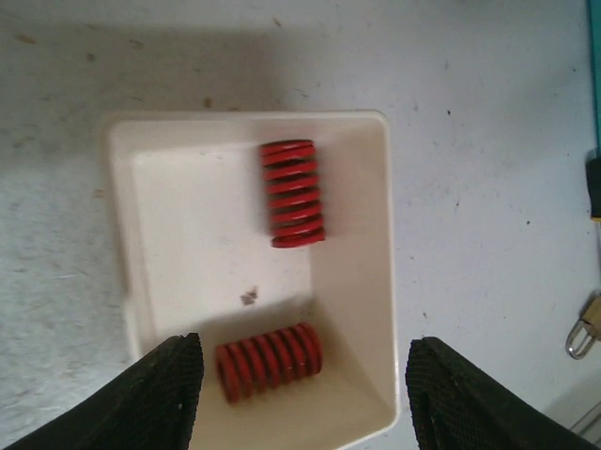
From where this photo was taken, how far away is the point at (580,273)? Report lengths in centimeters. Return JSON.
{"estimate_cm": 35.2}
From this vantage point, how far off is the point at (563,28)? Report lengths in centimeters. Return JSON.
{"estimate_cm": 30.2}
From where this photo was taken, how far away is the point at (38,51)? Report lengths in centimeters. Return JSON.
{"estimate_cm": 15.6}
